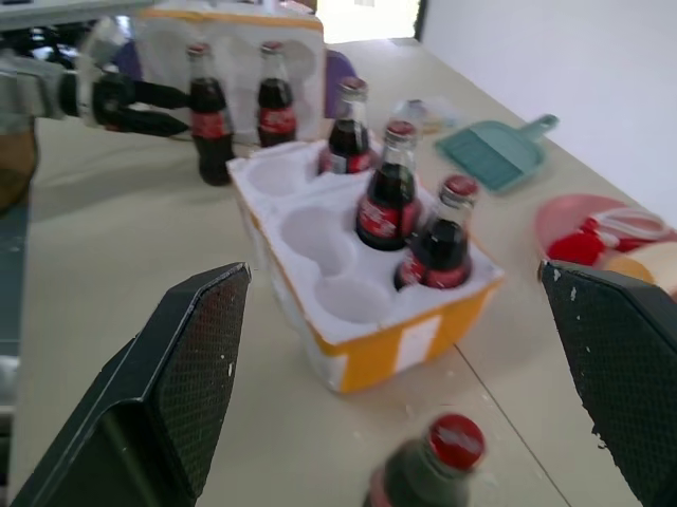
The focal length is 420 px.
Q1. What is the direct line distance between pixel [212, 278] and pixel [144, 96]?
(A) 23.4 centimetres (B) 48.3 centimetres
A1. (B) 48.3 centimetres

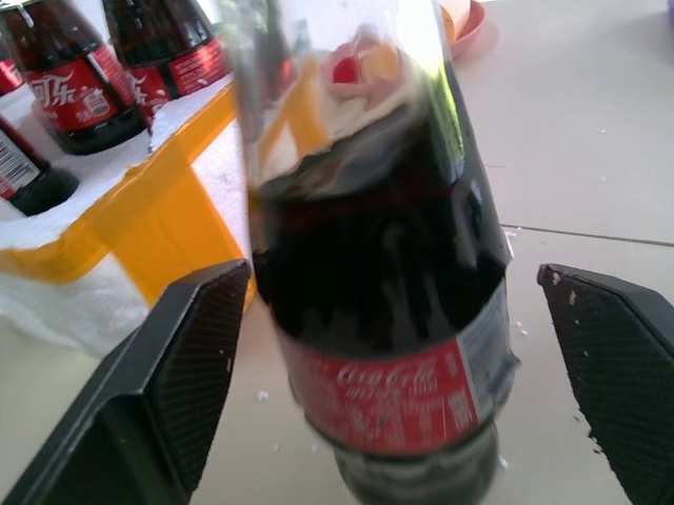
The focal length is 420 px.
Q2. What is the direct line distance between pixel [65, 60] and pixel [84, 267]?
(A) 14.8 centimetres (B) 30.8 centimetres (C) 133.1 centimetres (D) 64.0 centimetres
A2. (A) 14.8 centimetres

